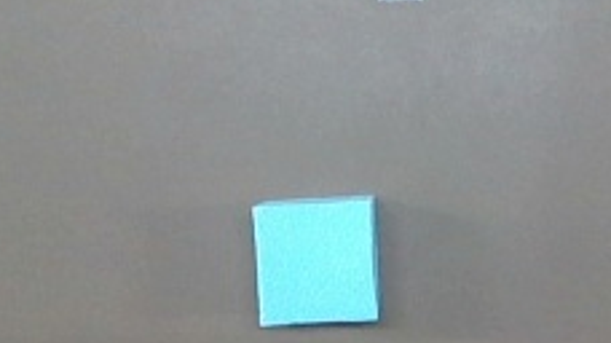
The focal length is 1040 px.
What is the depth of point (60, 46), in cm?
56.4
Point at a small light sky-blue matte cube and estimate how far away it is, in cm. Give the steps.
Position in the image: (317, 245)
Endpoints: (312, 199), (320, 322)
Size in the image = sqrt((320 - 312)**2 + (322 - 199)**2) = 123 px
True size ~ 6.1 cm
Distance from the camera = focal length * true size / size in the image = 1040 * 6.1 / 123 = 51.6 cm
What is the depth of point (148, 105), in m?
0.565
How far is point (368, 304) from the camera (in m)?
0.519
